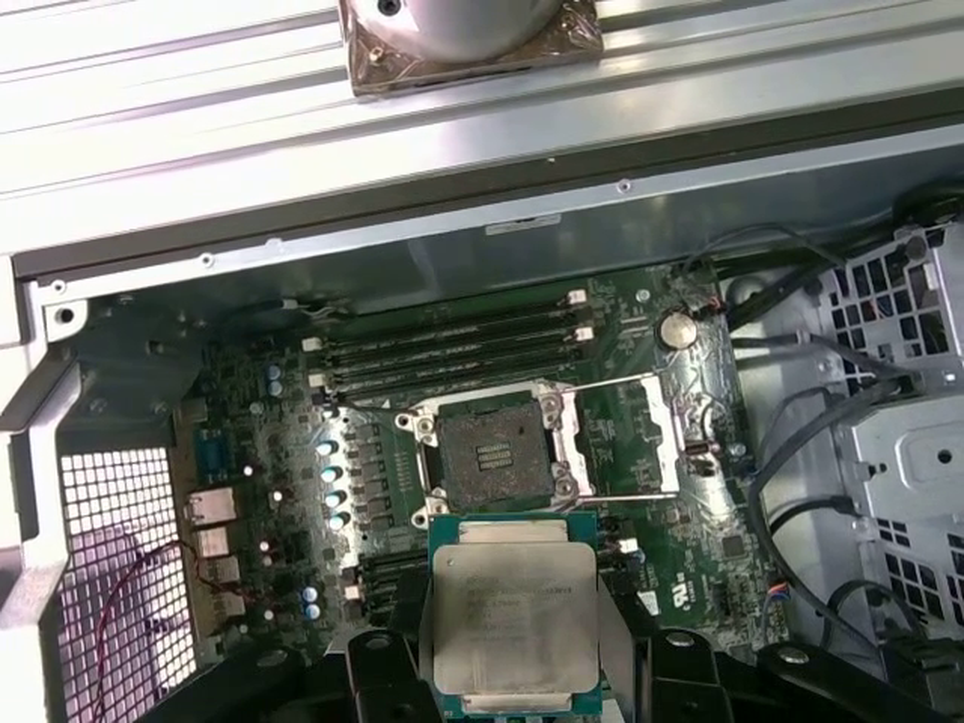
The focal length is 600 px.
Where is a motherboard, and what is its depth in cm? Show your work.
Position in the image: (564, 398)
Endpoints: (188, 516), (751, 457)
Apparent size = √((751 − 188)² + (516 − 457)²) = 566 px
Real size ≈ 30.3 cm
Depth = focal length × real size / apparent size = 600 × 30.3 / 566 = 32.1 cm
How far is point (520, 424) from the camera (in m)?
0.33
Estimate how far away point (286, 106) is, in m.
0.38
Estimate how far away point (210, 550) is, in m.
0.31
